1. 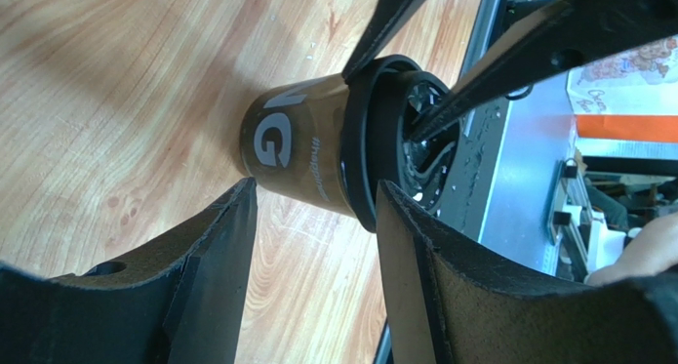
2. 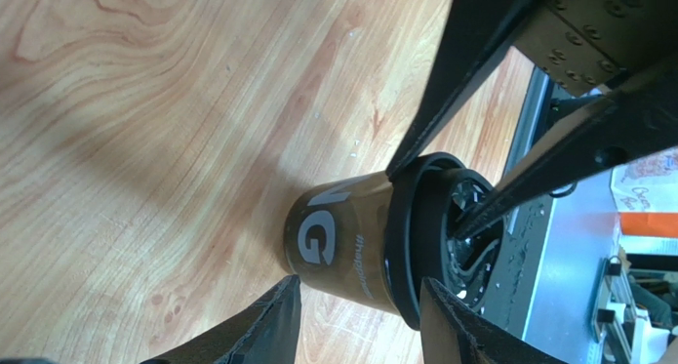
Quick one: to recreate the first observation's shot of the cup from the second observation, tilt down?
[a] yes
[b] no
a

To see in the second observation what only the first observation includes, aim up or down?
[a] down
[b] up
a

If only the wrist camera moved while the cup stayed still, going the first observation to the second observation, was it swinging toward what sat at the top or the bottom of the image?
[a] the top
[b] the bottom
a

